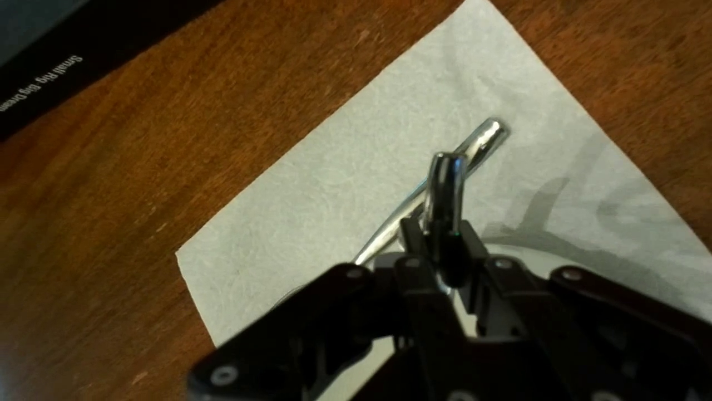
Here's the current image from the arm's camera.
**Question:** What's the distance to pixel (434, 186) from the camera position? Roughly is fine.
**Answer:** 6 inches

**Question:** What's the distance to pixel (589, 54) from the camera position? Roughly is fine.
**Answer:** 9 inches

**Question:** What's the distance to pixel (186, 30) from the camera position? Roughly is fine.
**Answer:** 12 inches

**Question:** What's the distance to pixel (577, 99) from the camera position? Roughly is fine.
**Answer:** 9 inches

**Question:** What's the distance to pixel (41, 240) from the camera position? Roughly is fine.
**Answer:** 15 inches

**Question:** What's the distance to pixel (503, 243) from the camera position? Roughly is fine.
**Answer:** 9 inches

